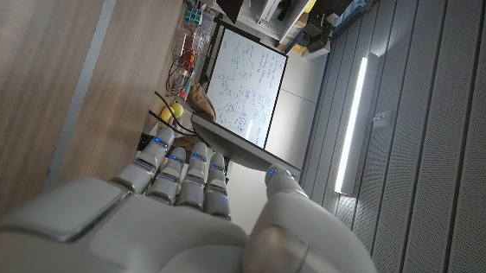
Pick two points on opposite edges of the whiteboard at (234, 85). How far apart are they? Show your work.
Physical size ≈ 73.8 cm
Endpoints: (211, 79), (277, 97)
Apparent size = √((277 - 211)² + (97 - 79)²) = 68 px
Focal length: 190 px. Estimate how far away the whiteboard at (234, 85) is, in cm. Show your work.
Distance = focal length × physical size / apparent size = 190 × 73.8 / 68 = 206.2 cm
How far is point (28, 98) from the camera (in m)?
0.141
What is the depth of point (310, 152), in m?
2.417
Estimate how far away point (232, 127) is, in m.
2.005
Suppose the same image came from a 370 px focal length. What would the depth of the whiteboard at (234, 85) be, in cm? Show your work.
Distance = focal length × physical size / apparent size = 370 × 73.8 / 68 = 401.6 cm
